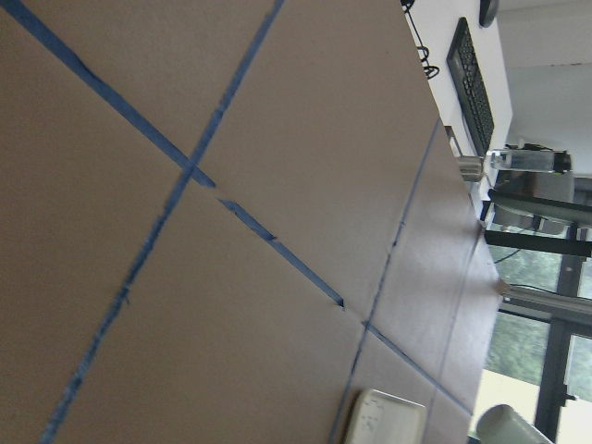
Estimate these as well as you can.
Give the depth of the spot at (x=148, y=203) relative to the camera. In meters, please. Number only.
0.308

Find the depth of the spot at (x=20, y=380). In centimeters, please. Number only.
25.3

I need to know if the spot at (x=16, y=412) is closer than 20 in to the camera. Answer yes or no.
Yes.

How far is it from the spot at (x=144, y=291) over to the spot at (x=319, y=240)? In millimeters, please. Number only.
193

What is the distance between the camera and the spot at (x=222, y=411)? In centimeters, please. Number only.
36.2

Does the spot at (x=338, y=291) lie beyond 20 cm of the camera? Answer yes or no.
Yes.

